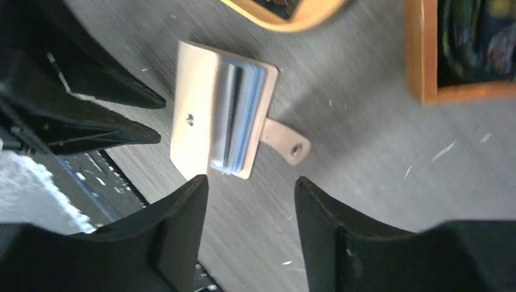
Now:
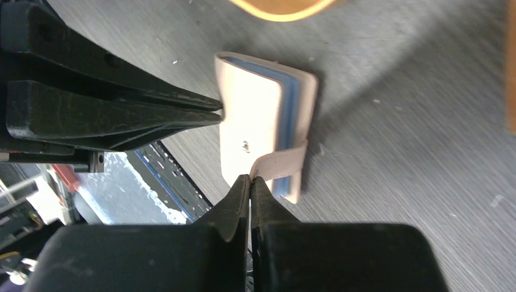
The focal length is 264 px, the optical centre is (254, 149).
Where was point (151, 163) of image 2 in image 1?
[86, 181]
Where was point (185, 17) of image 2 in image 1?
[166, 29]
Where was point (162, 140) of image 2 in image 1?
[109, 152]
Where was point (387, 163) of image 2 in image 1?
[337, 151]
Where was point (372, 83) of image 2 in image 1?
[327, 89]
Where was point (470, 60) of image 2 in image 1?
[388, 74]
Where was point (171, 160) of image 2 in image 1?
[117, 174]
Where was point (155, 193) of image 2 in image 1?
[85, 217]
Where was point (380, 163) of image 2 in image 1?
[331, 152]
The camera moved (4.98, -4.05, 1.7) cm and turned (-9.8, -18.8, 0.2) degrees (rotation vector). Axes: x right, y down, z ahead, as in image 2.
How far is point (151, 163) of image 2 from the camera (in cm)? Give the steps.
In image 1: (86, 181)
Lens distortion: small
With the camera's turn undone = (86, 181) rotated by (9.8, 18.8, -0.2) degrees = (190, 134)
Disparity in x = 190 − 151 = 39 px
Pixels from centre = 190 − 254 = -64 px
Depth = (focal length × move right − pixels from centre × move ahead) ÷ disparity = (264 × 4.98 − (-64) × 1.7) ÷ 39 = (1314.72 − (-108.8)) ÷ 39 = 1423.52 ÷ 39 = 36.5 cm
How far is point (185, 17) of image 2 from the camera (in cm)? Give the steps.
In image 1: (166, 29)
Lens distortion: small
With the camera's turn undone = (166, 29) rotated by (9.8, 18.8, -0.2) degrees = (251, -22)
Disparity in x = 251 − 185 = 66 px
Pixels from centre = 251 − 254 = -3 px
Depth = (focal length × move right − pixels from centre × move ahead) ÷ disparity = (264 × 4.98 − (-3) × 1.7) ÷ 66 = (1314.72 − (-5.1)) ÷ 66 = 1319.82 ÷ 66 = 20.0 cm
